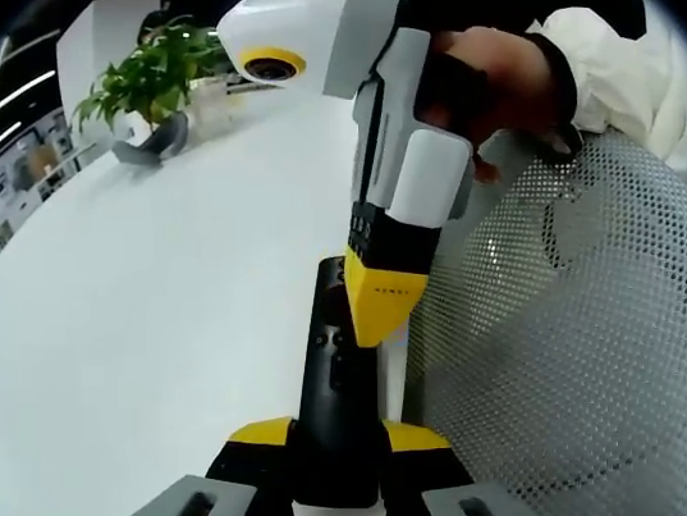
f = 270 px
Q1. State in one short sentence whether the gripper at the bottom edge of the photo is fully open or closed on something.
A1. The gripper is closed on a black object.

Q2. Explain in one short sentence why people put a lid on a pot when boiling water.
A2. A lid traps heat, so the water boils faster.

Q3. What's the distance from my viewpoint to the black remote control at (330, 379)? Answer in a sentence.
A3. The camera is 11.6 cm from the black remote control at (330, 379).

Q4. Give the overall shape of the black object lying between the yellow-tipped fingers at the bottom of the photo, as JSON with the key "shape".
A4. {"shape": "long rectangular bar"}

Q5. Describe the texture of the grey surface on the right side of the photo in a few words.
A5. Mesh with many small holes

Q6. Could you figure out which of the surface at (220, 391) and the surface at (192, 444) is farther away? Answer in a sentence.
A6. The surface at (220, 391), it's more distant.

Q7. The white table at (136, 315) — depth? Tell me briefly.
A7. Maybe 16.3 cm.

